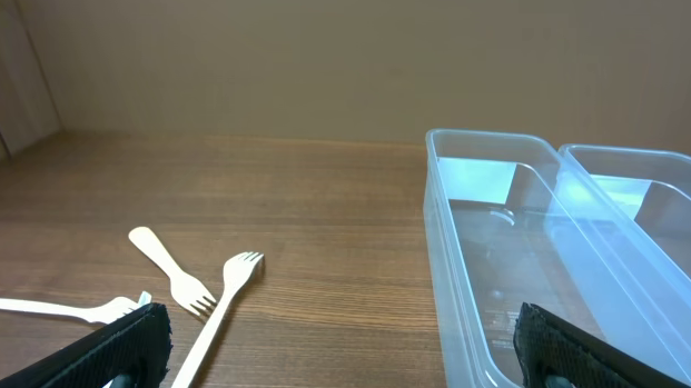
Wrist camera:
Looking at this photo, what's the depth of point <232, 100> in cm?
=> 59.3
Give me the depth of point <529, 78>. I need it in cm.
=> 54.2
Which of point <188, 247> and point <88, 10> is at the front, depth-wise?
=> point <188, 247>
Point <529, 78> and point <188, 247>: distance in cm?
=> 52.5
What is the distance between the camera and point <579, 128> in cm?
=> 57.7
Tell me how far into the scene point <497, 129> sits, measured from the camera. I need it in cm.
=> 59.0
Give me the direct distance from point <278, 180> to point <497, 129>. I need it in cm.
=> 36.4
Determine whether point <278, 180> is positioned at a distance of less than 30 cm from the camera.
=> Nope
